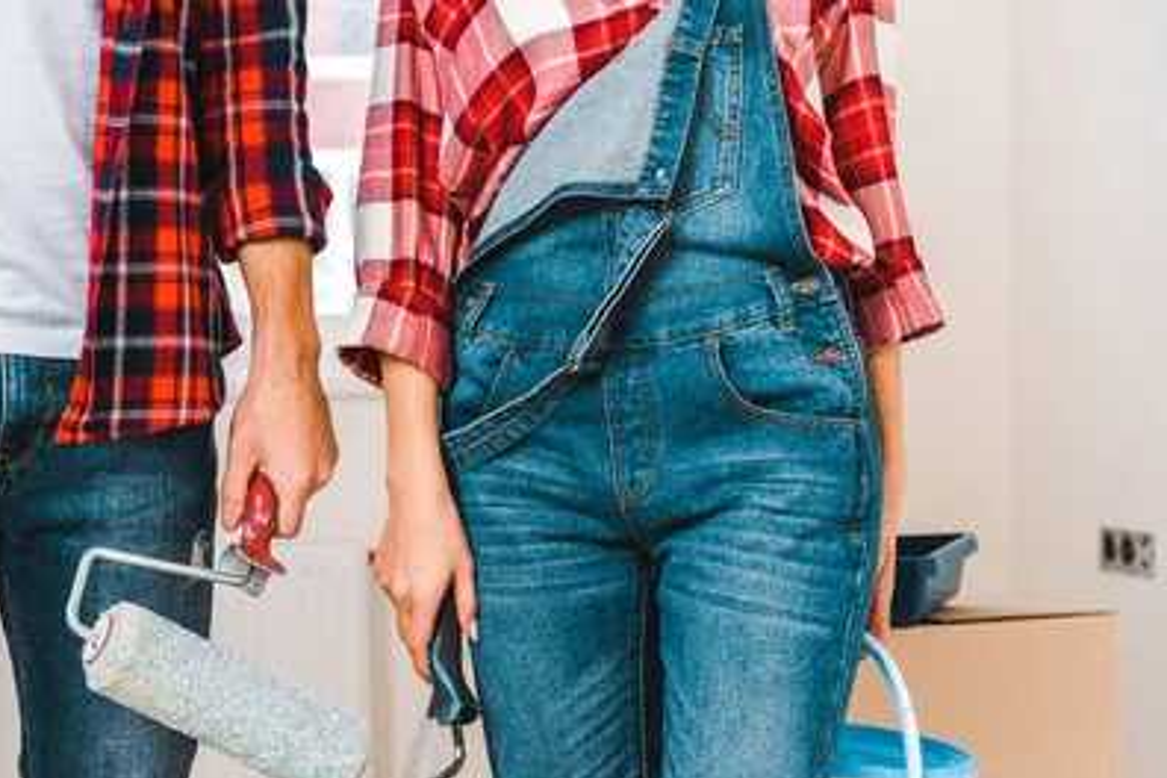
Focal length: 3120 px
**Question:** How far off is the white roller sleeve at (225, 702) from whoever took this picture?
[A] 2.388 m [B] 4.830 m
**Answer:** A

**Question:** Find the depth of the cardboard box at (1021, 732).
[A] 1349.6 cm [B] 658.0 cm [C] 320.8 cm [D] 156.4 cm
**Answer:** C

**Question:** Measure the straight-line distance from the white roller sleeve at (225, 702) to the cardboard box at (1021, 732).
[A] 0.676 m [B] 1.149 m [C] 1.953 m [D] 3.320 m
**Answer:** B

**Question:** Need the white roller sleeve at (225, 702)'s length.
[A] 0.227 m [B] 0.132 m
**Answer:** A

